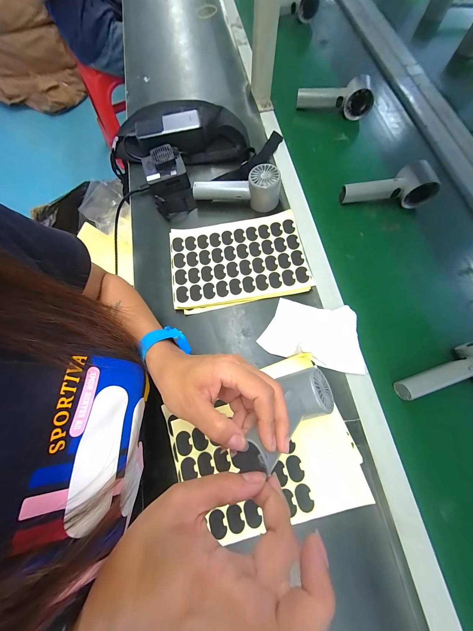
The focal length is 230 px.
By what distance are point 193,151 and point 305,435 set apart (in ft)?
1.886

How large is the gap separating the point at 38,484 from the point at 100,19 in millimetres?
1608

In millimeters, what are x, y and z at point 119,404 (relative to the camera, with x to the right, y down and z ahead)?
(-104, 79, 205)

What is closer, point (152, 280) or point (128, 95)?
point (152, 280)

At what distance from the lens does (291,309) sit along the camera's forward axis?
37.2 centimetres

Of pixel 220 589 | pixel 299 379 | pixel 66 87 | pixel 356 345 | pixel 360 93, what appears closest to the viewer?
pixel 220 589

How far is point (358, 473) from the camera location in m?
0.286

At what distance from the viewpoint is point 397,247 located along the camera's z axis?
418 mm

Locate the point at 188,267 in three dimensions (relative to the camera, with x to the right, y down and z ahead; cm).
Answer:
(-8.3, -8.2, 39.9)

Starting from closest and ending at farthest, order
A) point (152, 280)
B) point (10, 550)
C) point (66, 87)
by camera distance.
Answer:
point (10, 550) < point (152, 280) < point (66, 87)

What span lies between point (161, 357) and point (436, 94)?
2.759 ft

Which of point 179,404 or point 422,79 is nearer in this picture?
point 179,404

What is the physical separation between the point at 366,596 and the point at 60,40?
2.781 meters

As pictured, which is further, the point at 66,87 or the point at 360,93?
the point at 66,87

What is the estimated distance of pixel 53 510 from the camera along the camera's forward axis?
0.512 ft

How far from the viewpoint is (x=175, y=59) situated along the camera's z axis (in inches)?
26.50

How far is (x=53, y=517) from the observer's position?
0.508 ft

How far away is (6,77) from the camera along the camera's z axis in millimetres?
1662

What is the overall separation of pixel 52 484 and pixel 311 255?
408 mm

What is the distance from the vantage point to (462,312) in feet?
1.220

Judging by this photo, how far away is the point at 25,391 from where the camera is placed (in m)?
0.152

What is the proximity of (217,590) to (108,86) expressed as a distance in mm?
1865

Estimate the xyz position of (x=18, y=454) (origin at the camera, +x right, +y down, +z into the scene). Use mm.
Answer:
(-134, 85, 142)
